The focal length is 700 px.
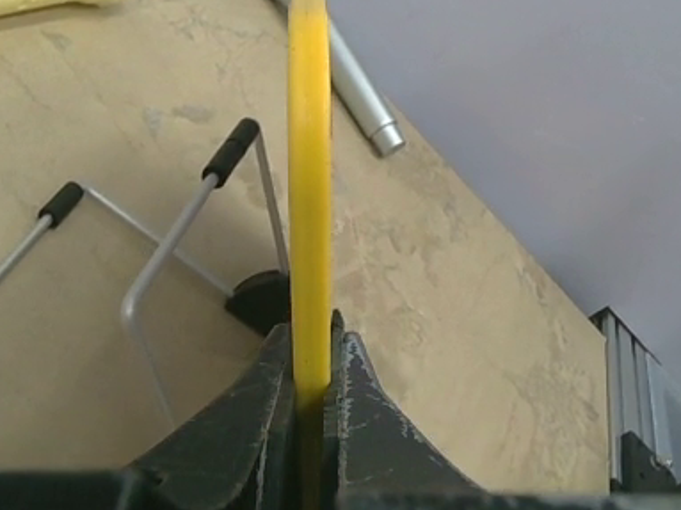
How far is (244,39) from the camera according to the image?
0.572m

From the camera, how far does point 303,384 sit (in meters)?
0.111

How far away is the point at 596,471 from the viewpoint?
0.576 m

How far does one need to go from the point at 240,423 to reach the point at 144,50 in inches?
16.48

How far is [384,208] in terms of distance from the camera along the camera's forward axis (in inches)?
22.66

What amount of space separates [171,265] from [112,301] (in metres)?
0.046

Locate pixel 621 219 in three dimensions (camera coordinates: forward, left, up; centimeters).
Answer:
(74.2, -30.5, 3.9)

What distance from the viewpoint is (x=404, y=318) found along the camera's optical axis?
50.2 cm

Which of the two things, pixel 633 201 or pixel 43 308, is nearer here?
pixel 43 308

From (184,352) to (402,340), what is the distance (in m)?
0.186

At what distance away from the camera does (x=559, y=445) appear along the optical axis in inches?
21.95

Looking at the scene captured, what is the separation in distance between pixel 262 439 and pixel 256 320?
293mm

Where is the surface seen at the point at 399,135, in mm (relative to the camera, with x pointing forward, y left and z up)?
(616, -52, 107)

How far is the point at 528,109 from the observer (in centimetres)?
71.9

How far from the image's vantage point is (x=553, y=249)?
0.781m

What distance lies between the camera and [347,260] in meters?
0.494

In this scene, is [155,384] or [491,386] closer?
[155,384]

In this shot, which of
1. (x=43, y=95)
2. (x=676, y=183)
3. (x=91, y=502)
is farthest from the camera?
(x=676, y=183)

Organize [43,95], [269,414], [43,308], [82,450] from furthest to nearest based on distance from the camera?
1. [43,95]
2. [43,308]
3. [82,450]
4. [269,414]

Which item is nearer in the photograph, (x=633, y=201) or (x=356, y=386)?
(x=356, y=386)

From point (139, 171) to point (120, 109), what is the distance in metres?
0.047

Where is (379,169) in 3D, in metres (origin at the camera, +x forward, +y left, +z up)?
(0.612, -0.035, 0.076)

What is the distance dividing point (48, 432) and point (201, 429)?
212 millimetres
